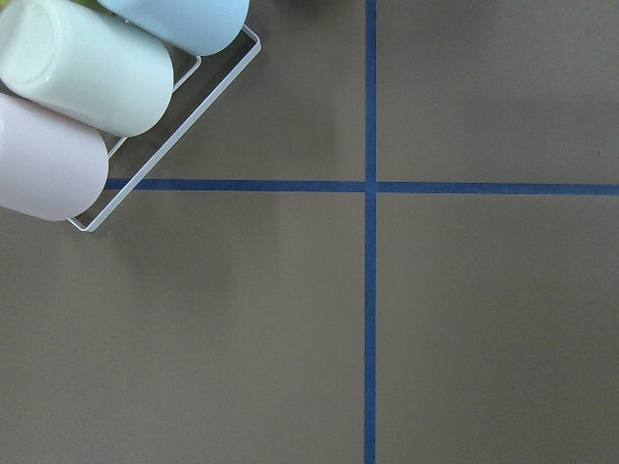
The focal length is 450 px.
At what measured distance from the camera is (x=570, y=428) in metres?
0.39

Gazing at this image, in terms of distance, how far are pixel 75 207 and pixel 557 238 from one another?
15.37 inches

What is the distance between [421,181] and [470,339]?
0.15 m

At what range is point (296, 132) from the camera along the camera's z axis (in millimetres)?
402

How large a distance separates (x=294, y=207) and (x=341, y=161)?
59 mm

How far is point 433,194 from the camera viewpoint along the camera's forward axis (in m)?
0.40

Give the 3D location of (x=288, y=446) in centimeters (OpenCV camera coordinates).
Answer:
(-1.8, 18.3, 38.9)

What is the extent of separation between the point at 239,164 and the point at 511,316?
276 mm

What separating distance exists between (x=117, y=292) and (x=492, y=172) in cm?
34.9

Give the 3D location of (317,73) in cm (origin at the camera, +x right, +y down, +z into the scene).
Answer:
(0.7, -14.5, 40.5)

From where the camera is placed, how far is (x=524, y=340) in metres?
0.40

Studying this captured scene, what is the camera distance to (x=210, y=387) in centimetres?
39.1

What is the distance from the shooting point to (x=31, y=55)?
245mm

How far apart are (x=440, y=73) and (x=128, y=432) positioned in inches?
16.52

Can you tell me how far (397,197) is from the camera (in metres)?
0.40

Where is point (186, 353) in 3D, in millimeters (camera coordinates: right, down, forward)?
(-108, 103, 392)

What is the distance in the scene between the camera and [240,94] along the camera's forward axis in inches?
15.87

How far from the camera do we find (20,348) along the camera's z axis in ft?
1.28
